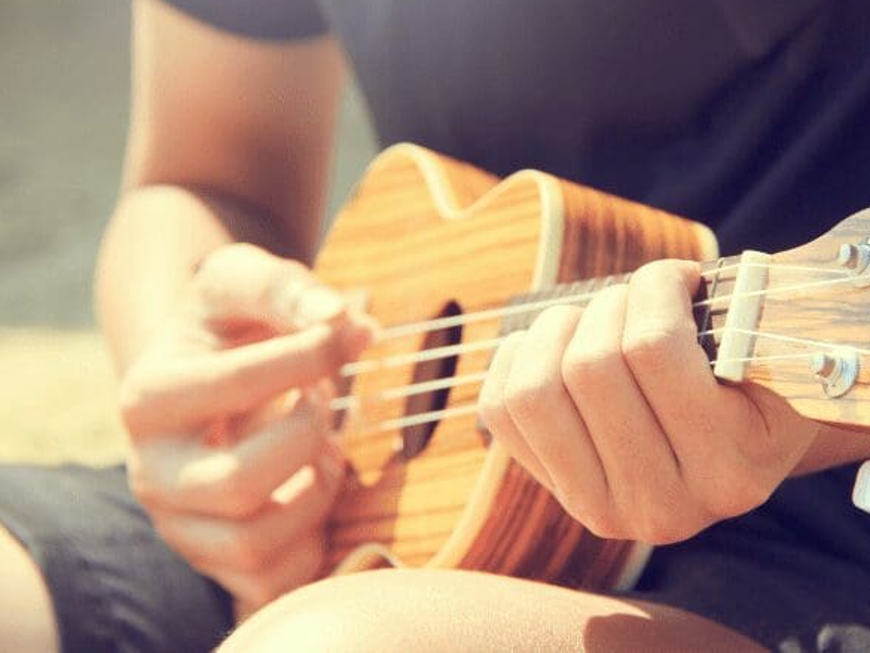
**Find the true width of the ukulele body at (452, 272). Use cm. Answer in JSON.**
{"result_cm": 14.5}

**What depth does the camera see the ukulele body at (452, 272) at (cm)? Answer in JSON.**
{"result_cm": 81.6}

